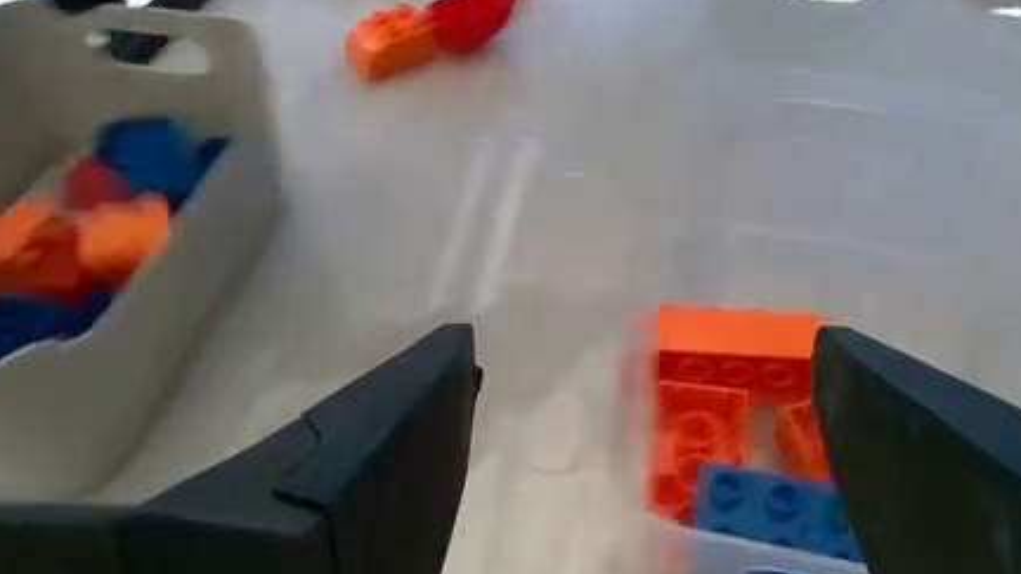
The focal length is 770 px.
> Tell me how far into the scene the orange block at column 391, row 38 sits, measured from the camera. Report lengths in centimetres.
43 centimetres
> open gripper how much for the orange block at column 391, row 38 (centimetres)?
5 centimetres
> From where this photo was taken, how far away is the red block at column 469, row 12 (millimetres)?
449 millimetres
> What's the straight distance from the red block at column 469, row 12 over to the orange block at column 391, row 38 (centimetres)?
5 centimetres
